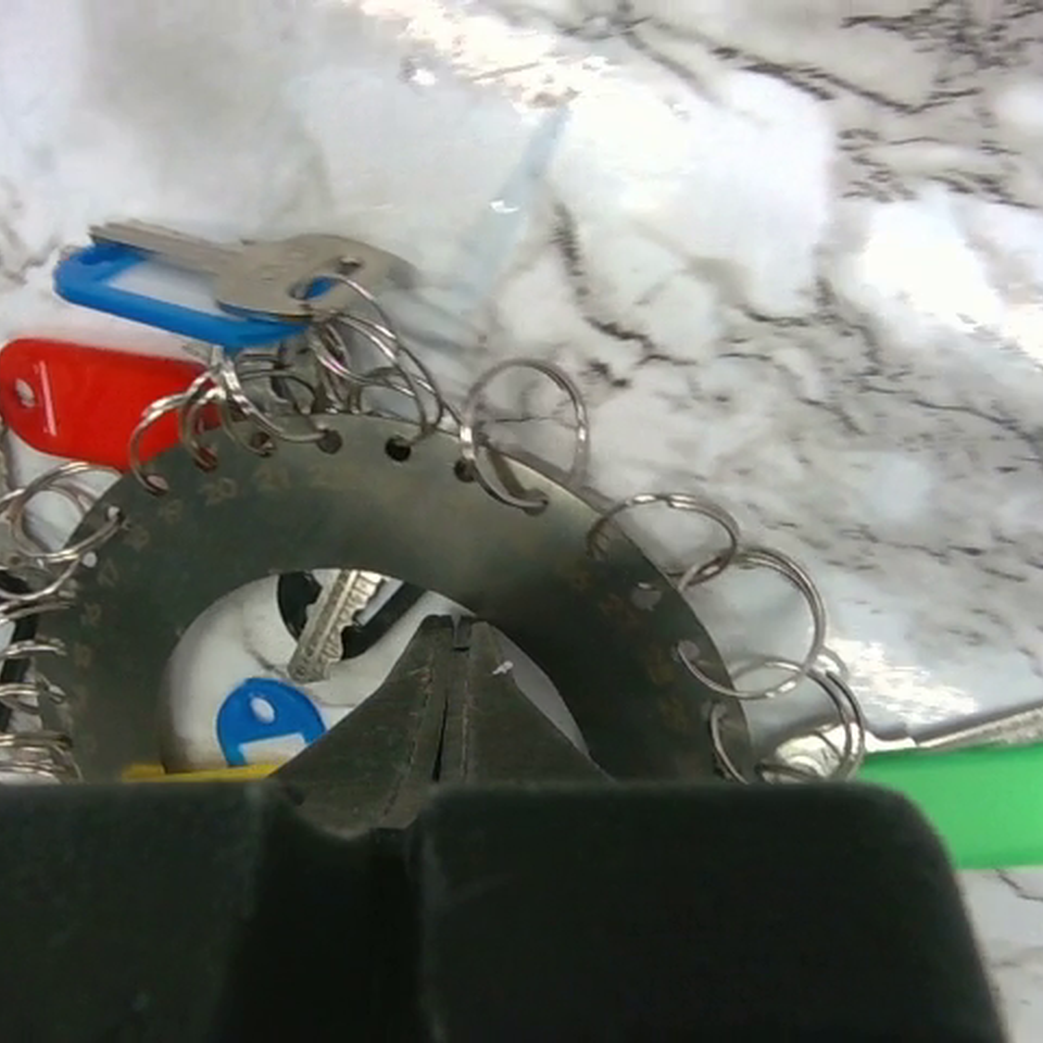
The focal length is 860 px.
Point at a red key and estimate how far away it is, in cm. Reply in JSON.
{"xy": [74, 400], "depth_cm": 15.2}
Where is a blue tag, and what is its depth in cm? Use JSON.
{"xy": [266, 707], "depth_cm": 16.6}
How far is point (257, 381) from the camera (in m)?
0.143
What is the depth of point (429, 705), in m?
0.103
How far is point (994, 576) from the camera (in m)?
0.129
